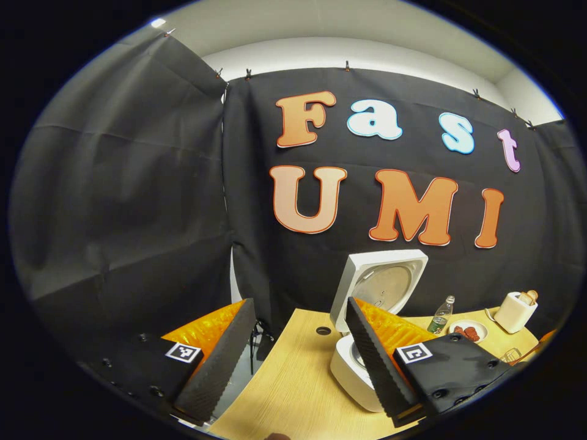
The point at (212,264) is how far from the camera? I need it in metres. 0.745 m.
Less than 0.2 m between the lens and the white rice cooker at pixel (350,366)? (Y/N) N.
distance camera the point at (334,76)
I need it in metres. 0.664 m.
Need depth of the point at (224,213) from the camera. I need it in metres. 0.864 m.
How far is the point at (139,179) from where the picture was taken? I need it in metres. 0.416 m.
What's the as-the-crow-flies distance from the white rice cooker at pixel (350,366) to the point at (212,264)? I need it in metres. 0.665 m.
